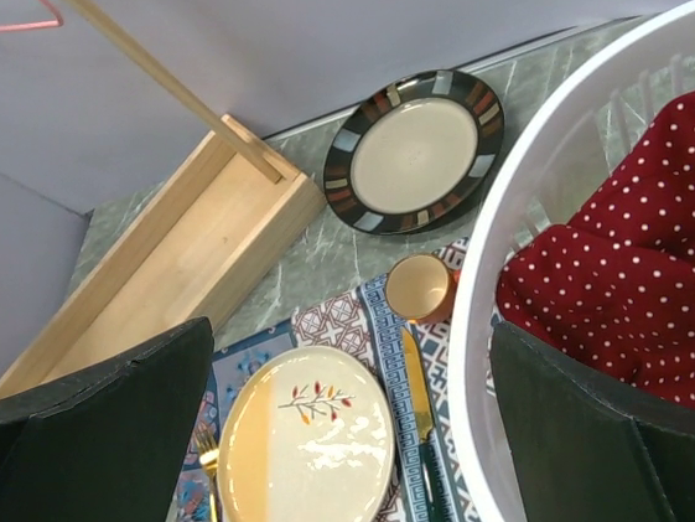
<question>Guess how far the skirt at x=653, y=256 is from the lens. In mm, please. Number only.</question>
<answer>253</answer>
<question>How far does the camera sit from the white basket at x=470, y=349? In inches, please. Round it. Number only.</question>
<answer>11</answer>
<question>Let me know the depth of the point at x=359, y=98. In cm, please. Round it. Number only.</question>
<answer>69</answer>
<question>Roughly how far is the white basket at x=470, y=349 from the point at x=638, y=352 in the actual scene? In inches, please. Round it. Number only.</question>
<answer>4</answer>
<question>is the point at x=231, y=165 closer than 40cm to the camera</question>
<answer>No</answer>
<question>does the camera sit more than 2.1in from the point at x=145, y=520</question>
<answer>Yes</answer>
